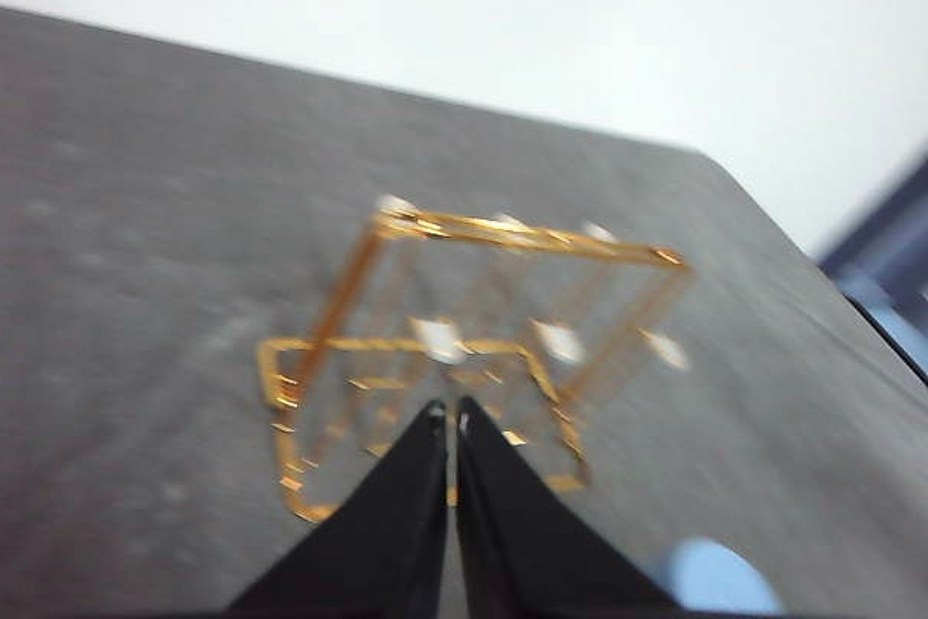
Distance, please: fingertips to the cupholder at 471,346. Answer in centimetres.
About 44.9cm.
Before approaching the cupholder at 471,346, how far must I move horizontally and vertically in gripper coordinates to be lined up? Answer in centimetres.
Right by 1.5cm, then down by 20.0cm.
